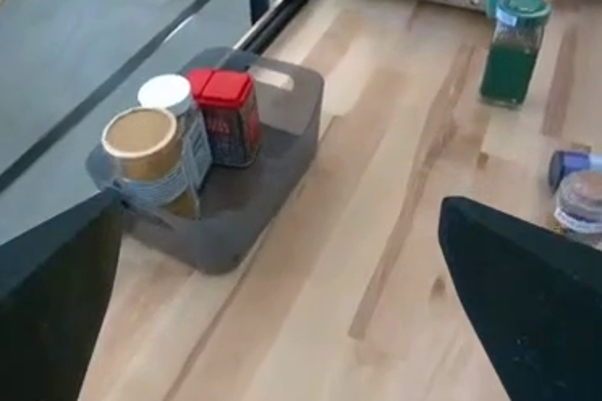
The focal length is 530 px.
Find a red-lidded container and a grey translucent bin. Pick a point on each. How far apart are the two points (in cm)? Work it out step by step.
Red-lidded container: pixel (224, 88), depth: about 47.5 cm
Grey translucent bin: pixel (235, 183), depth: about 50.0 cm
Gap across the image: about 9.0 cm
Depth gap = 50.0 - 47.5 = 2.5 cm
Total distance = sqrt(gap across the image^2 + depth gap^2) = sqrt(9.0^2 + 2.5^2) = 9.3 cm
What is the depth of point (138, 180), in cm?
39.0
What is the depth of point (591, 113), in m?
0.503
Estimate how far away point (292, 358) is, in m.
0.375
